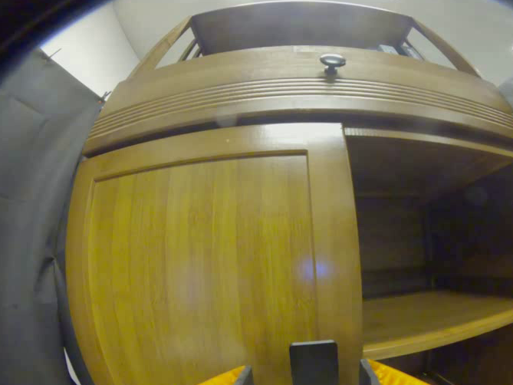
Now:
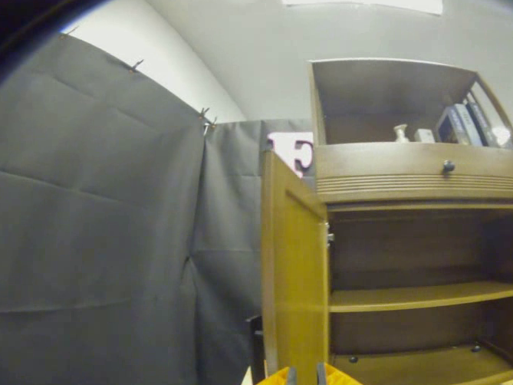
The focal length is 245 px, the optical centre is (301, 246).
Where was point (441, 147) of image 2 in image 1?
moved
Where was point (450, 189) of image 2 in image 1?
moved
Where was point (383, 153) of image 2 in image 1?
moved
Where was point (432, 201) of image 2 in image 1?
moved
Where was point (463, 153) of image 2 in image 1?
moved
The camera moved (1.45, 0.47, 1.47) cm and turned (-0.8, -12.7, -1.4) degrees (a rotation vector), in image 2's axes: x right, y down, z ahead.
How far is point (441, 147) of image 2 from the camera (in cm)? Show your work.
In image 1: it moved, so can't triangulate
Estimated depth ≈ 6.3 cm
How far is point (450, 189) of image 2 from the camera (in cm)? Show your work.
In image 1: it moved, so can't triangulate
Estimated depth ≈ 6.2 cm
